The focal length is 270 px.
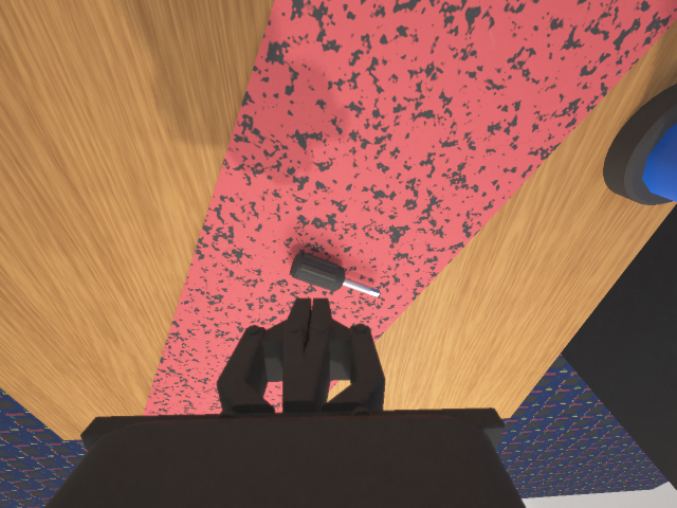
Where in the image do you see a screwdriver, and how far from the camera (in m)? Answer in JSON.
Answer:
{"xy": [325, 274], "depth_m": 0.239}

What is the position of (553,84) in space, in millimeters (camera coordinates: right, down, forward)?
(148, -117, 187)

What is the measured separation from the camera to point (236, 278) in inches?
10.46

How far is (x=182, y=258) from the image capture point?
251 mm

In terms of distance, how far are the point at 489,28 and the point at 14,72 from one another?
29.5 cm

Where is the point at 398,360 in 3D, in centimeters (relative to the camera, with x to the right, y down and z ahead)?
(7.9, 14.1, 36.0)

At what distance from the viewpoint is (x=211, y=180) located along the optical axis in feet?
0.697

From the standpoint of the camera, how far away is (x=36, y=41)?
0.161 meters

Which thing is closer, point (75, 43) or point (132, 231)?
point (75, 43)

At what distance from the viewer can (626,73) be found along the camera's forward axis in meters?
0.188

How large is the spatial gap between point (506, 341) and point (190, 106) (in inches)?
16.35

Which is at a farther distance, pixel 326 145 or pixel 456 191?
pixel 456 191

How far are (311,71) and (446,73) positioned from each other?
0.293 ft

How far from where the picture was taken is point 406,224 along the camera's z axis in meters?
0.243

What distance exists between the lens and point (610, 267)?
0.288 meters

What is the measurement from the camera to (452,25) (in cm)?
16.6

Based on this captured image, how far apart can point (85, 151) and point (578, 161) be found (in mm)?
378

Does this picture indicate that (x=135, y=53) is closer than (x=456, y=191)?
Yes
